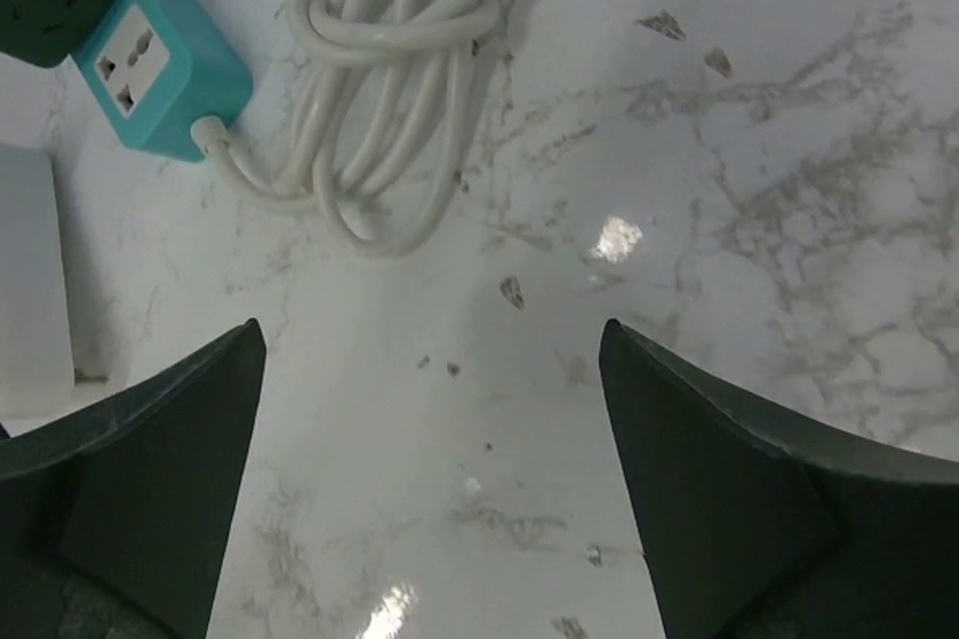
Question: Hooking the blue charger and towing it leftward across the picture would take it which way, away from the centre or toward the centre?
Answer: Away from the centre.

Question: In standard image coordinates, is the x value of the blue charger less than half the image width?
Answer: Yes.

